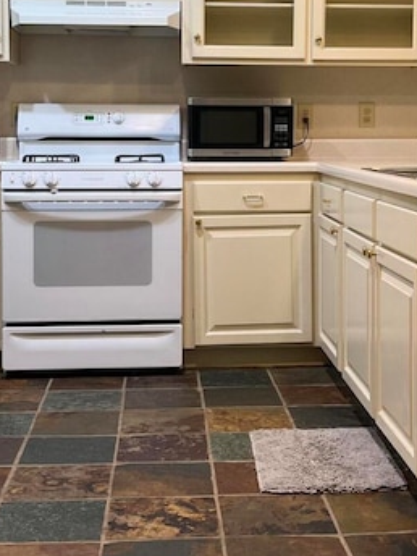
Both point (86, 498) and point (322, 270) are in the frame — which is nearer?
point (86, 498)

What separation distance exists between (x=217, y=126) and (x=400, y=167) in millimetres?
897

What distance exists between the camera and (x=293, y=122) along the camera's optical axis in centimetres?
387

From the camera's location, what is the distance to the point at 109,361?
11.9 feet

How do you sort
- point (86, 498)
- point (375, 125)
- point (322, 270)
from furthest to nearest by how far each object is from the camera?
point (375, 125) → point (322, 270) → point (86, 498)

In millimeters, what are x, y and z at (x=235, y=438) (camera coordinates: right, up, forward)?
(90, -519, 2888)

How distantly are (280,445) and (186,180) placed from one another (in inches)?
49.6

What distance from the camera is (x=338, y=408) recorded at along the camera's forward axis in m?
3.21

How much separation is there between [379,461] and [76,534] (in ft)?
3.13

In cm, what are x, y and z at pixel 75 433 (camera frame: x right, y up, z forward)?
(-44, -51, 295)

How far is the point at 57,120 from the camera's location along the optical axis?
3.90 meters

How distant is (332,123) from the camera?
4.09m

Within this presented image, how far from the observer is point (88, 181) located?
348 cm

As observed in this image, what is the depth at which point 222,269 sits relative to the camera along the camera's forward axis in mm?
3631

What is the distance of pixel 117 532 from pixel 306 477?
60 cm

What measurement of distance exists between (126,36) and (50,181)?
92cm

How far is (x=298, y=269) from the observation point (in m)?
3.64

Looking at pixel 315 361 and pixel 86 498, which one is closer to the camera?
pixel 86 498

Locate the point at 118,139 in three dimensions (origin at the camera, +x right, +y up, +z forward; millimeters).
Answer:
(-407, 635, 3894)

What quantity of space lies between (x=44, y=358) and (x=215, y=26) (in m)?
1.64

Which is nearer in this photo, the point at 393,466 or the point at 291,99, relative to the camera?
the point at 393,466

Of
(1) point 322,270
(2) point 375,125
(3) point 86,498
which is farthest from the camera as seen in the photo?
(2) point 375,125

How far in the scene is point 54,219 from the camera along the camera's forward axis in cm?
351
